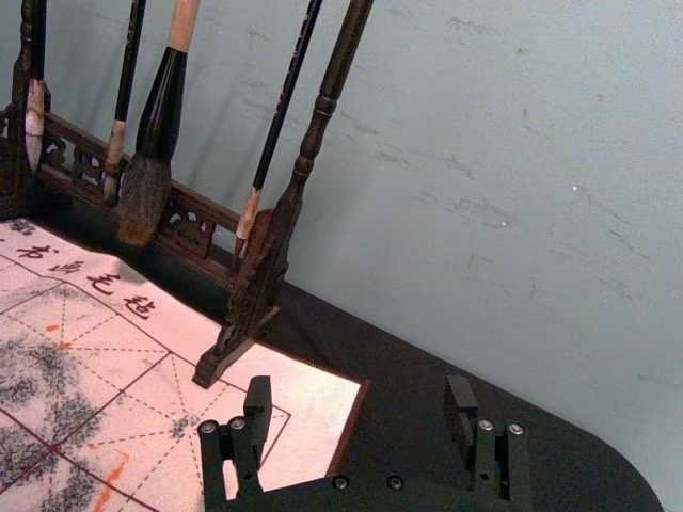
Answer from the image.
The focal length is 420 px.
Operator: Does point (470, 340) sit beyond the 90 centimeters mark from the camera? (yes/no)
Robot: no
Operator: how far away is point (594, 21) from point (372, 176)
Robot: 20.7 centimeters
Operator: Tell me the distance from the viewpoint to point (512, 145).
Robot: 35.5 centimeters
